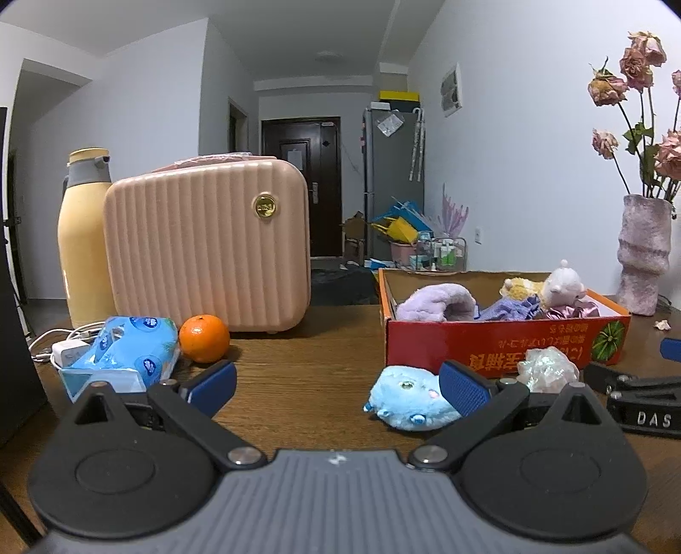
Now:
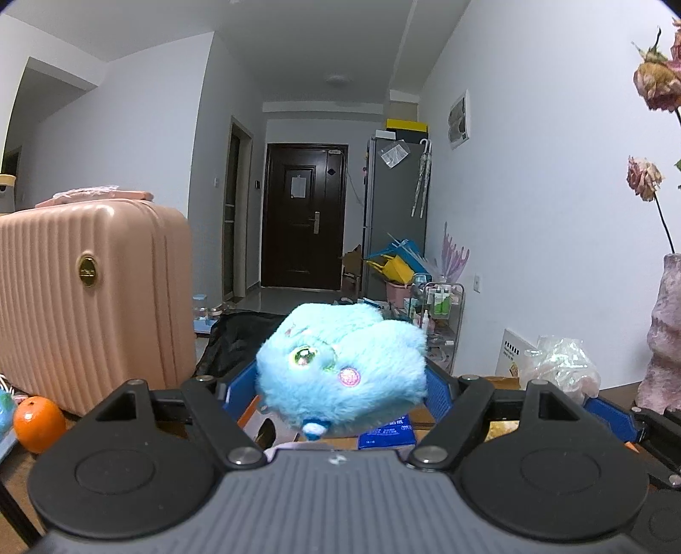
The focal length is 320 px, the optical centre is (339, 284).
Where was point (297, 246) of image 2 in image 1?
hidden
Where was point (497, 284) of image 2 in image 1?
[496, 234]
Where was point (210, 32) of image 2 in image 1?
[203, 18]
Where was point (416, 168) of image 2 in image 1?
[411, 135]
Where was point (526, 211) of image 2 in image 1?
[518, 170]
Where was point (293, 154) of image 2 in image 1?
[287, 129]
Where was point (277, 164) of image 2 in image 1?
[272, 139]
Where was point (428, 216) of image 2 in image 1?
[425, 179]
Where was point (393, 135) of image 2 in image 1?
[387, 106]
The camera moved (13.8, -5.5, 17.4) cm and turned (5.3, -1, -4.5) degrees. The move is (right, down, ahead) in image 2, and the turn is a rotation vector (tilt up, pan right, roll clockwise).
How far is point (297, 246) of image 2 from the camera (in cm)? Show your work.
Same point in image 1: hidden, so can't triangulate
Depth by eye ~ 458.2 cm
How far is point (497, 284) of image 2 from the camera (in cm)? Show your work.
Same point in image 1: (496, 234)
Lens distortion: too large to triangulate
Depth by eye ~ 138.1 cm
